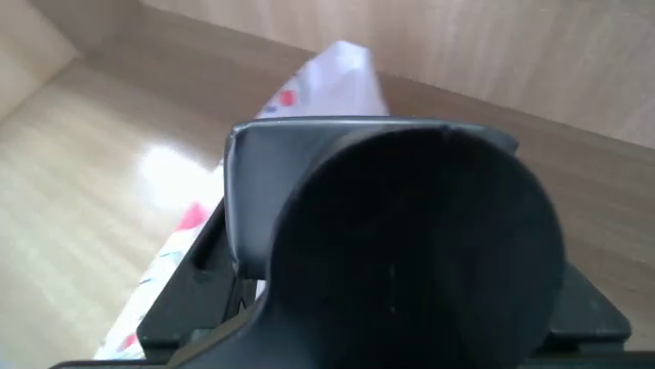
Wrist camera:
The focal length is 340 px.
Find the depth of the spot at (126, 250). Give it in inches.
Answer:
about 14.1 inches
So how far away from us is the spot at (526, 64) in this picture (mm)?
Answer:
about 319 millimetres
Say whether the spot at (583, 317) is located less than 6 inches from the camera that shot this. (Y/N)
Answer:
Y
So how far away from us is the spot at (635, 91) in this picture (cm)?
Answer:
about 28.8 centimetres
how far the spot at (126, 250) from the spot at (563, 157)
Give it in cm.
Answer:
about 47.2 centimetres
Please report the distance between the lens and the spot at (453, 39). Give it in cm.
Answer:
about 34.0 centimetres
